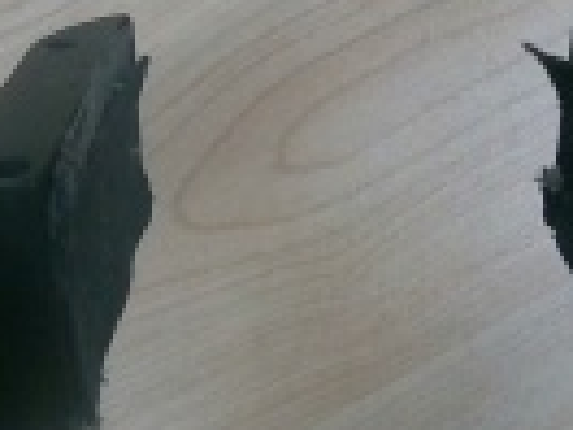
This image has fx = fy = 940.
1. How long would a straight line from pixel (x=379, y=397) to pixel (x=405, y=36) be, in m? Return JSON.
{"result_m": 0.069}
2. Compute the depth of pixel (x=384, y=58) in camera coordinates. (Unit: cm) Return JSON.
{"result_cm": 17.6}
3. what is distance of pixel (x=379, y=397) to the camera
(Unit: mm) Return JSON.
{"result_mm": 184}
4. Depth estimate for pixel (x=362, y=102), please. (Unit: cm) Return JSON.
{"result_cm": 17.7}
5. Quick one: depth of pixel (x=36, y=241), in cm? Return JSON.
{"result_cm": 7.9}
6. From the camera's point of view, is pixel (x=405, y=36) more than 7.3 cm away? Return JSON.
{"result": true}
